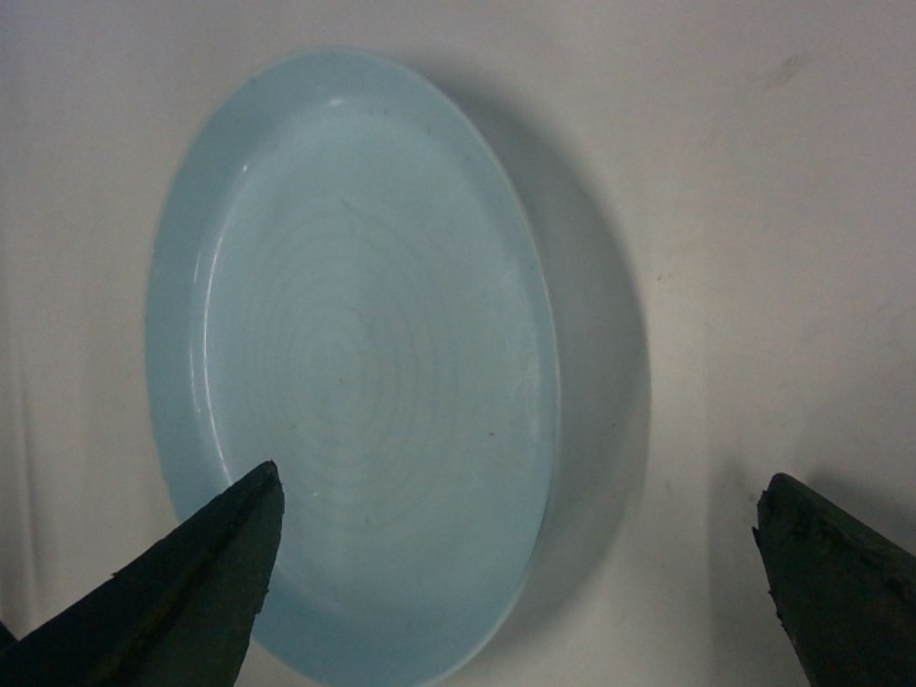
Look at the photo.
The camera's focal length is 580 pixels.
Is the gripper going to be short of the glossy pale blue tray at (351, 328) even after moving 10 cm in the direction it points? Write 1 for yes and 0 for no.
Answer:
0
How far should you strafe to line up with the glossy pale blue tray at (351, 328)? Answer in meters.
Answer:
0.045 to the left
